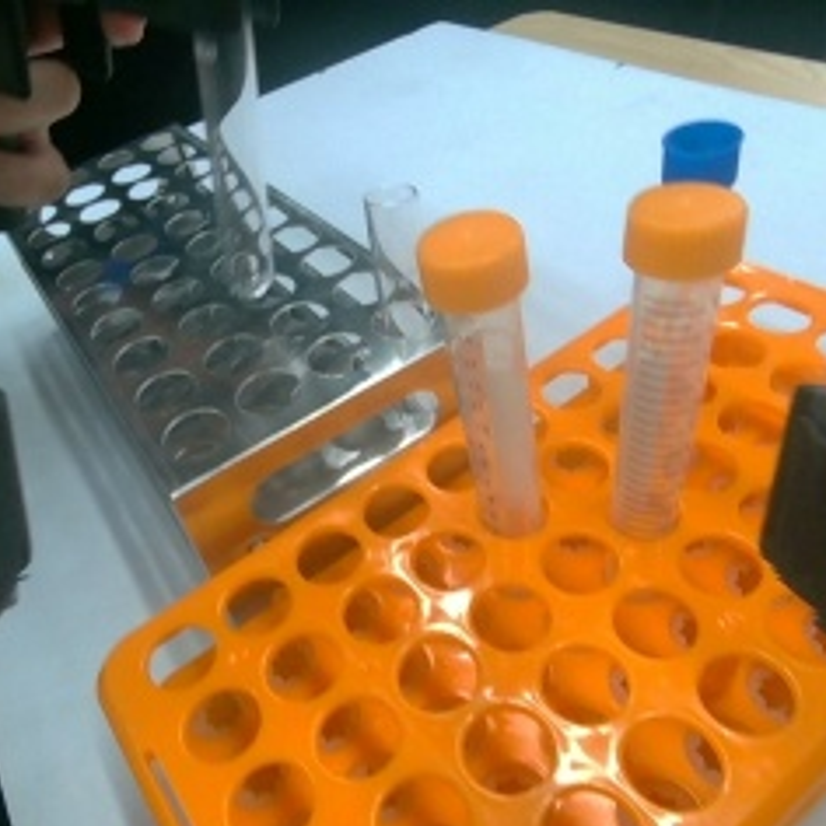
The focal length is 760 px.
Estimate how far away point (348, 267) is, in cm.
25.5
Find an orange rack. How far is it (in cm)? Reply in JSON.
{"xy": [425, 677], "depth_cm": 17.6}
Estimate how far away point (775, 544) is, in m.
0.083
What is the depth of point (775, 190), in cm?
37.1
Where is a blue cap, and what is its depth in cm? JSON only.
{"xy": [701, 145], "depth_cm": 16.4}
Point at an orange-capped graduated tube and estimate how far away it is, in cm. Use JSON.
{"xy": [470, 250], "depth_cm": 14.2}
